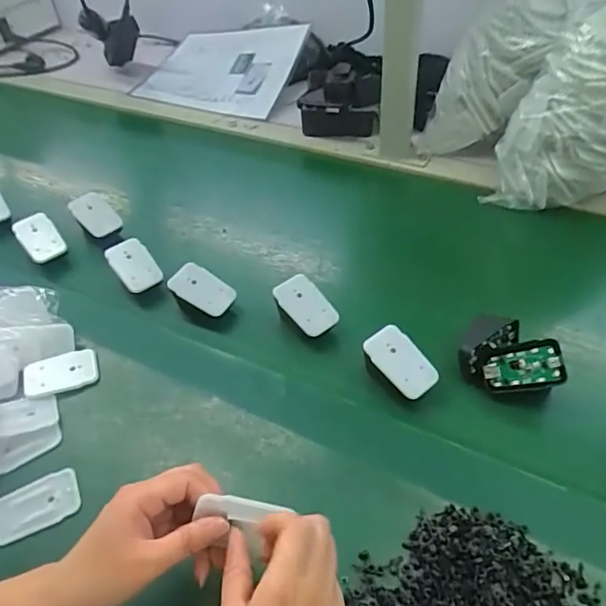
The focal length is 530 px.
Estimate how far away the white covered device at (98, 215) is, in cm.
68.6
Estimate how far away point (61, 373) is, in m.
0.523
